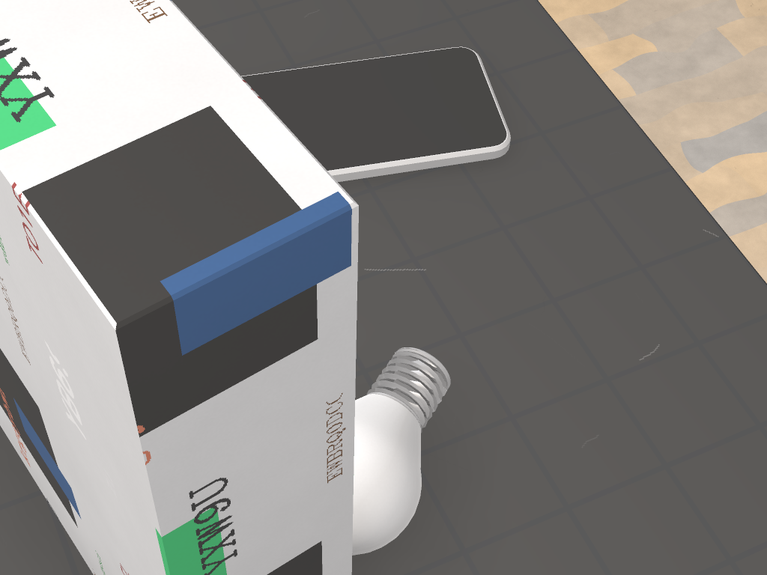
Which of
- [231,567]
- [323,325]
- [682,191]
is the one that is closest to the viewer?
[323,325]

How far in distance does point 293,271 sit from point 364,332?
29.0 centimetres

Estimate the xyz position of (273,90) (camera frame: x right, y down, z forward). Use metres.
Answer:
(-0.053, -0.094, 0.642)

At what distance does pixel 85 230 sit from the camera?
26.9 cm

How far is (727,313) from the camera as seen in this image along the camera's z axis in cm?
57.8

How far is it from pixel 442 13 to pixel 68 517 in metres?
0.342

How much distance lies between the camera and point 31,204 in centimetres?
27.2

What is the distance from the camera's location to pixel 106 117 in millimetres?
288

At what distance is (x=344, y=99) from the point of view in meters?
0.640

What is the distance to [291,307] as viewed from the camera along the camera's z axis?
28.7cm

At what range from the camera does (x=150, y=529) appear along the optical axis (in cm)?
33.2

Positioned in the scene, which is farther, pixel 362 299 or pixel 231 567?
pixel 362 299

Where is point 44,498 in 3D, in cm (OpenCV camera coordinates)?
(-13.0, 8.1, 51.4)

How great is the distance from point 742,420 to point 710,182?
1298 mm

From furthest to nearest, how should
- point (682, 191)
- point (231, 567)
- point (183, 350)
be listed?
point (682, 191) > point (231, 567) > point (183, 350)

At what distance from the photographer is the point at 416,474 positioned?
0.483 metres

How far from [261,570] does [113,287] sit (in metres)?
0.136

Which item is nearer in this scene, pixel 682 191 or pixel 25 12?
pixel 25 12

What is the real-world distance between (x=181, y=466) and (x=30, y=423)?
6.10 inches

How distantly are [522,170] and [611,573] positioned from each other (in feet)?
0.673

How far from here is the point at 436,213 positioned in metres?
0.609

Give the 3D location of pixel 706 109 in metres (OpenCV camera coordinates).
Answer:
(0.453, -0.249, 1.878)
